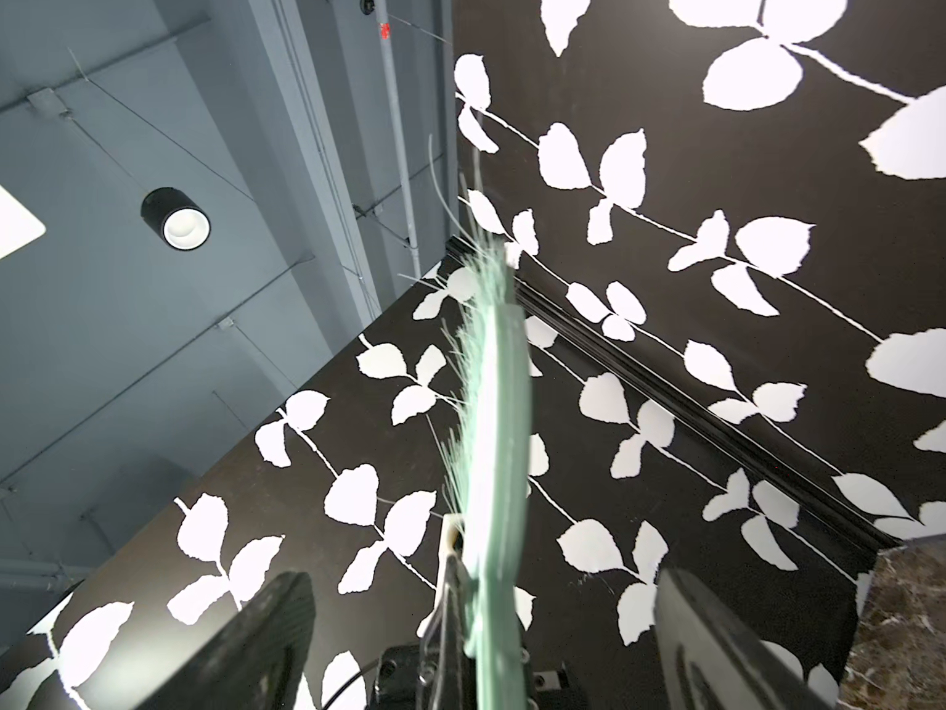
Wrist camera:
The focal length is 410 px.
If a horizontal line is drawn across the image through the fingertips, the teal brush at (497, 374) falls above it.
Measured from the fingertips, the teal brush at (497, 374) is 47 mm away.
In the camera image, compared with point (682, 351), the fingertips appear lower.
